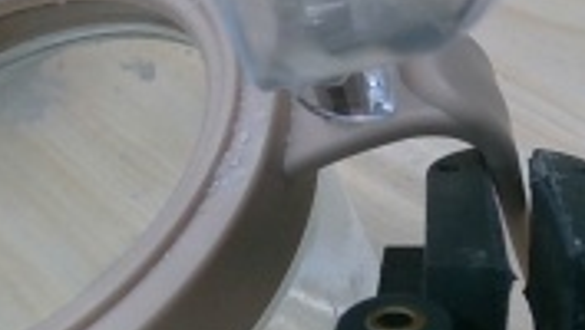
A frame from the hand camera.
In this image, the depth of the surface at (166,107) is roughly 0.23 metres.
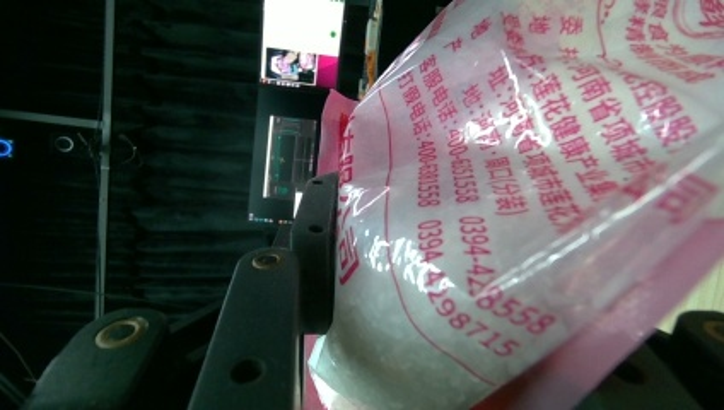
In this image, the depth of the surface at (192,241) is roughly 2.21 metres.
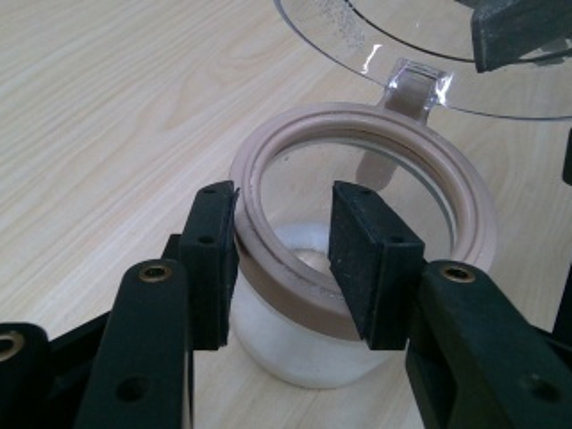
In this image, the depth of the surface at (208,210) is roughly 0.09 metres.
